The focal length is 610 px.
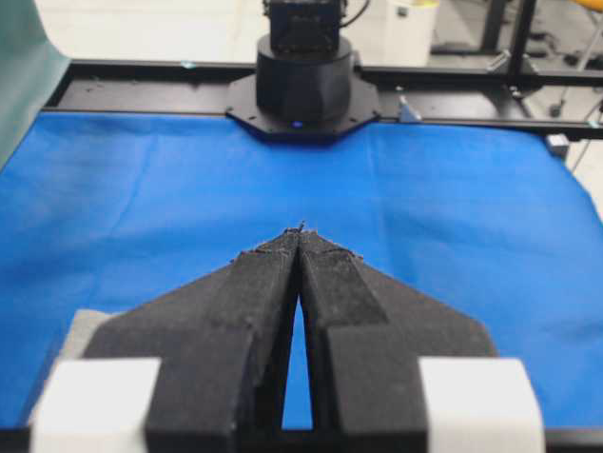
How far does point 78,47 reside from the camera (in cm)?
253.1

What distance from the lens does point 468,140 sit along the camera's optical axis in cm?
77.5

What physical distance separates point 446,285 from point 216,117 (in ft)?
2.279

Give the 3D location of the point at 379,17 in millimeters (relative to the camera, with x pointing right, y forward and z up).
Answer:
(477, 3678, 1270)

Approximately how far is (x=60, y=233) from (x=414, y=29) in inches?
119.21

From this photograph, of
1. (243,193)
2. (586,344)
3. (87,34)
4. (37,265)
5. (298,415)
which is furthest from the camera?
(87,34)

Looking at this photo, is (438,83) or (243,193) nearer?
(243,193)

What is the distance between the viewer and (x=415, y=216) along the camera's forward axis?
63.1 cm

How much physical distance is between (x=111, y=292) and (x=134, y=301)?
0.043 feet

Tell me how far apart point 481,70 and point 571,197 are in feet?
1.140

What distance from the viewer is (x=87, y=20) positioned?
2.841 meters

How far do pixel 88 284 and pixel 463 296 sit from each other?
77 mm

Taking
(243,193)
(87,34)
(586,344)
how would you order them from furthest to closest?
(87,34) → (243,193) → (586,344)

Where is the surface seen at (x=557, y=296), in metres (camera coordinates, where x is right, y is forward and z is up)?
(0.045, 0.108, -0.012)

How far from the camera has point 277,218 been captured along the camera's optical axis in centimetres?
62.2

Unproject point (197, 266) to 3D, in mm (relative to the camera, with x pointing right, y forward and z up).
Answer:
(-96, 556, -37)

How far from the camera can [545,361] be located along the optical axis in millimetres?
94

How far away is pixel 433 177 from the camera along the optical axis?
0.696m

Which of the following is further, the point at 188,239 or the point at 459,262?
the point at 188,239

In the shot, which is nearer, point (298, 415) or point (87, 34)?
point (298, 415)

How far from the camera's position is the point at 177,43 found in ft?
8.546

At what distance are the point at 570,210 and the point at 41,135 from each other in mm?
633

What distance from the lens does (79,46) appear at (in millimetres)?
2543
